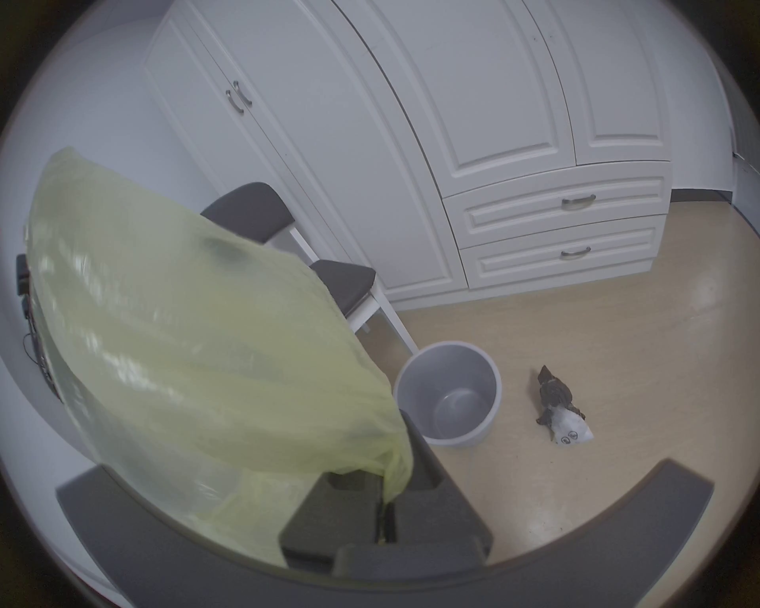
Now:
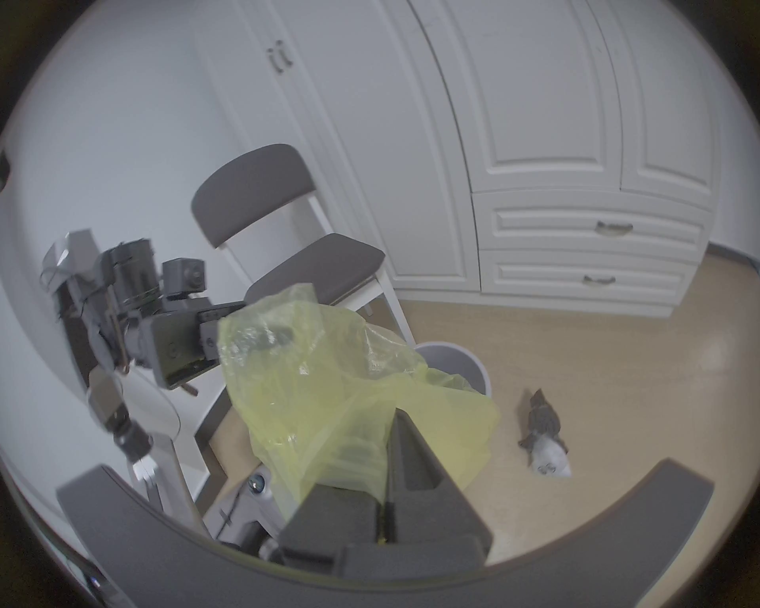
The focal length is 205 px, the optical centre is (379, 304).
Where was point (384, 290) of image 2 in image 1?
[380, 305]
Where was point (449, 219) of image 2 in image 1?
[426, 226]
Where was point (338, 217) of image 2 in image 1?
[321, 243]
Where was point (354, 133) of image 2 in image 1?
[324, 162]
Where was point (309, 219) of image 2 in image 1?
[295, 250]
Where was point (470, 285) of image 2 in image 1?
[457, 284]
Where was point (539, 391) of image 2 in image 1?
[544, 367]
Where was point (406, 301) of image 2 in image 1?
[402, 311]
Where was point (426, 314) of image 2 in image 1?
[421, 320]
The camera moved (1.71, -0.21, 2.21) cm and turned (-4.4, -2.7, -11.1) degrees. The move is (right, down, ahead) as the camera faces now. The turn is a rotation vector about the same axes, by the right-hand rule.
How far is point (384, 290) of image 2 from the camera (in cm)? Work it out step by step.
Same point in image 1: (380, 305)
Lens distortion: small
Corrected for the turn = (380, 305) rotated by (4.4, 2.7, 11.1) degrees = (391, 290)
Disparity in x = 391 - 384 = 7 px, too small to triangulate
Depth by eye ≈ 47.8 cm
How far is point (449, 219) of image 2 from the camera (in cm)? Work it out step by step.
Same point in image 1: (426, 226)
Lens distortion: small
Corrected for the turn = (426, 226) rotated by (4.4, 2.7, 11.1) degrees = (454, 218)
Disparity in x = 454 - 449 = 5 px, too small to triangulate
Depth by eye ≈ 57.0 cm
